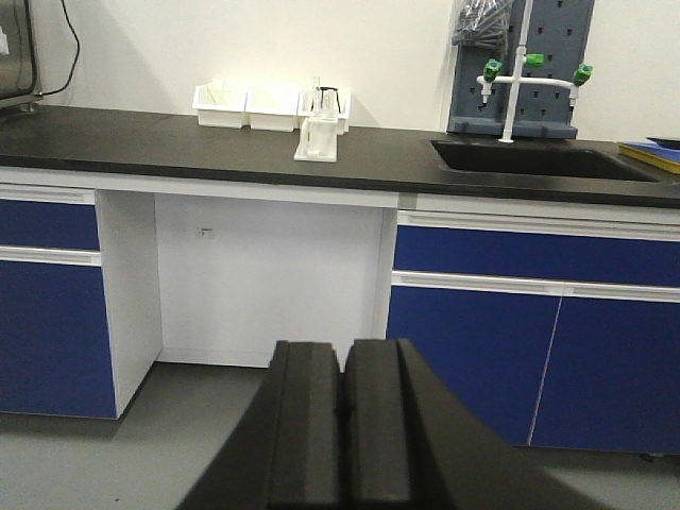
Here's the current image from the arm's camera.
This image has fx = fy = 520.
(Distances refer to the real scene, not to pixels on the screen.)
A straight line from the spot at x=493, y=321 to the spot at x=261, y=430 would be one hundred twenty centimetres long.
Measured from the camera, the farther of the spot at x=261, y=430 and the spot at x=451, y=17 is the spot at x=451, y=17.
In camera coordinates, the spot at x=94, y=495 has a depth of one hundred twenty-one centimetres.
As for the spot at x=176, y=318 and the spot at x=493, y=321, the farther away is the spot at x=176, y=318.
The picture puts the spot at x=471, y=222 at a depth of one hundred fourteen centimetres.
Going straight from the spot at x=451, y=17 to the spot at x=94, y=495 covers one hundred sixty-four centimetres.
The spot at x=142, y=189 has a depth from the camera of one hundred twelve centimetres.
